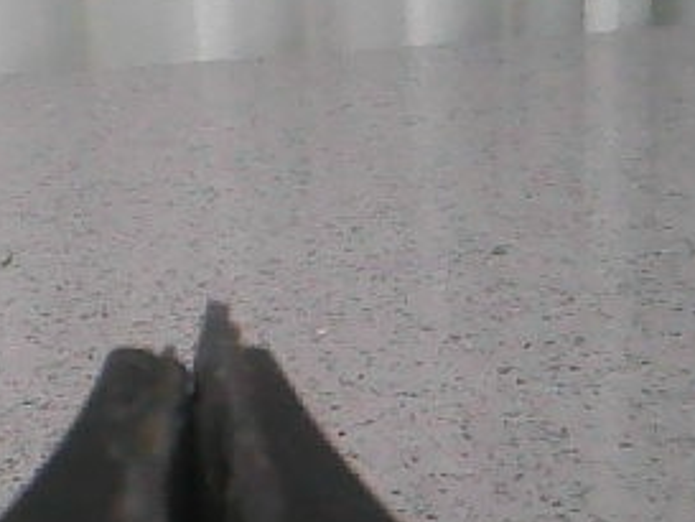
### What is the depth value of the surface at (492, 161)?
The depth is 21.7 inches.

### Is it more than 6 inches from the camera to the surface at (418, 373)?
yes

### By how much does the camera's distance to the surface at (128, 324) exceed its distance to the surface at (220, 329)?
The surface at (128, 324) sits 10.7 inches further back.

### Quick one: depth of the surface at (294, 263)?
I'd estimate 17.8 inches.

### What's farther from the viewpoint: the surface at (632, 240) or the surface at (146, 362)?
The surface at (632, 240), by depth.

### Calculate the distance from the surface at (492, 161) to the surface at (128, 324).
About 8.1 inches.

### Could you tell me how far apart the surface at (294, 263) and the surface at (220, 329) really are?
About 12.4 inches.

